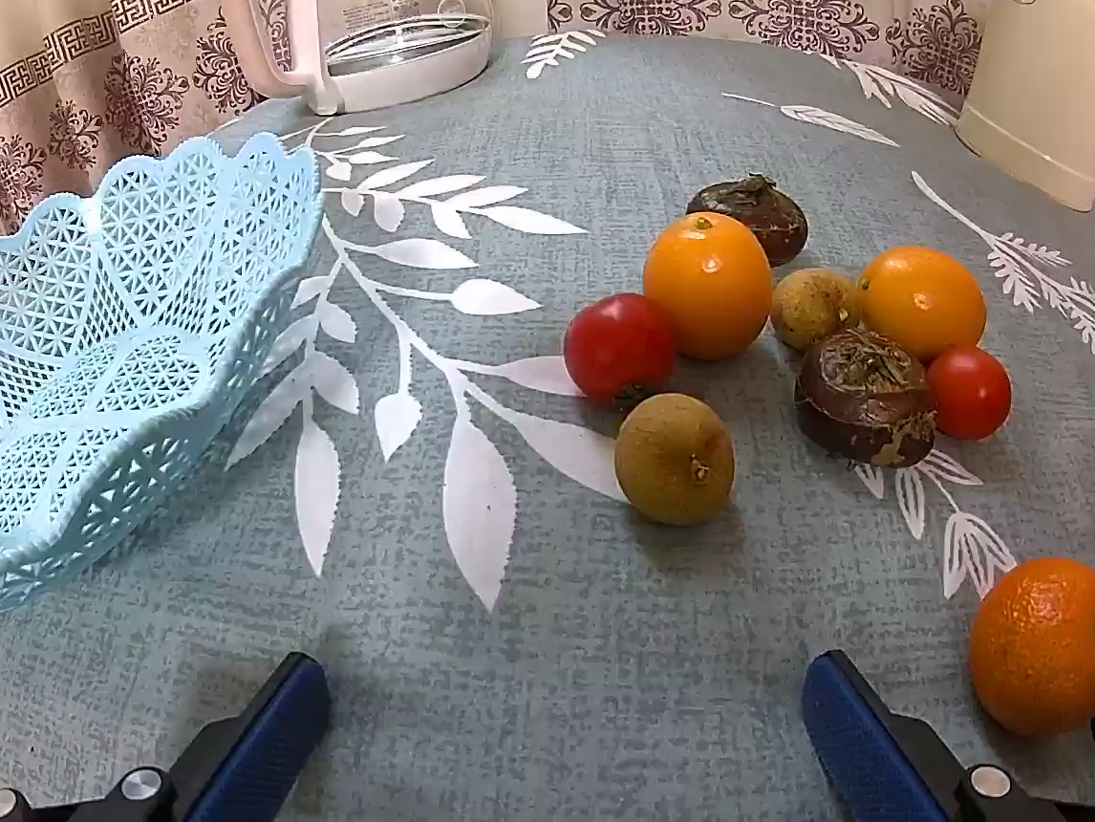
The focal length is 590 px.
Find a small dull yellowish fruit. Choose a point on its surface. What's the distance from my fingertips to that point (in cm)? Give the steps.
Where the fingertips would meet: at (560, 649), depth: about 13.1 cm
Small dull yellowish fruit: at (675, 466), depth: about 11.7 cm
Forward = object depth - fingertip depth = 11.7 - 13.1 = -1.4 cm
Right of the fingertips: about 2.3 cm
Down from the fingertips: about -4.1 cm
Total distance = sqrt(forward^2 + right^2 + down^2) = sqrt((-1.4)^2 + 2.3^2 + (-4.1)^2) = 4.9 cm
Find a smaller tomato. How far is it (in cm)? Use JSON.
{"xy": [973, 388], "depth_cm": 12.7}
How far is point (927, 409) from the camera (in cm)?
12.4
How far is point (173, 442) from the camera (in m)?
0.09
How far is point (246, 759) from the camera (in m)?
0.07
